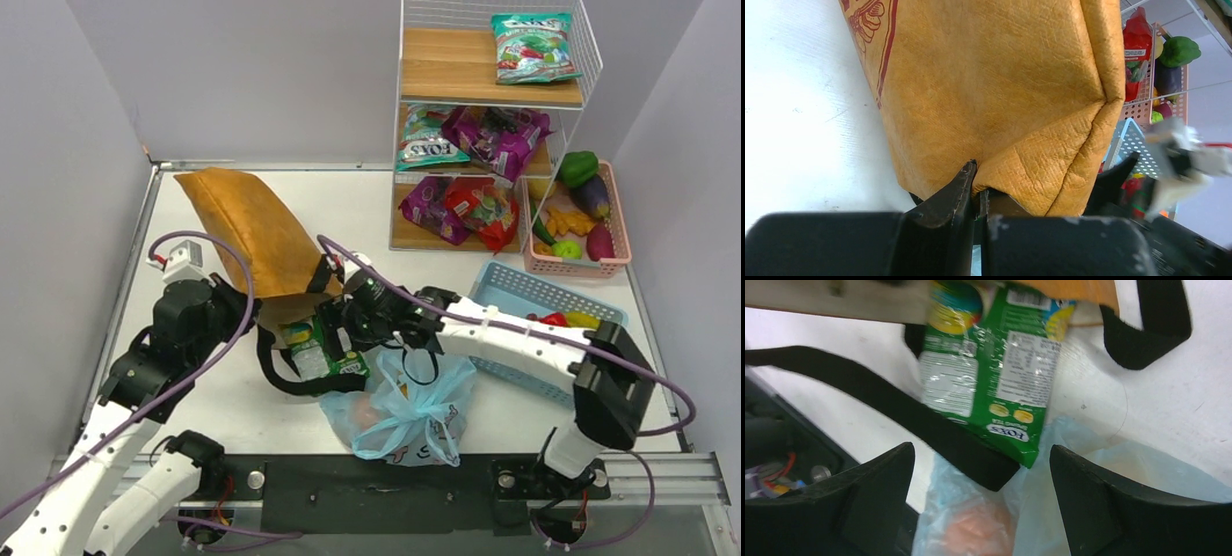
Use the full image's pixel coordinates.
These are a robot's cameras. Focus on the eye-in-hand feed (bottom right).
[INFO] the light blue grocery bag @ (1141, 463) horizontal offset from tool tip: Right 14.8 centimeters.
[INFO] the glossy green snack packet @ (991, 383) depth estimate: 23.2 centimeters.
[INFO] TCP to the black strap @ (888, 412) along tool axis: 9.3 centimeters.
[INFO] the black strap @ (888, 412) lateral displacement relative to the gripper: Left 10.1 centimeters.
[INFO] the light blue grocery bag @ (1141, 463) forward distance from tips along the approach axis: 3.3 centimeters.
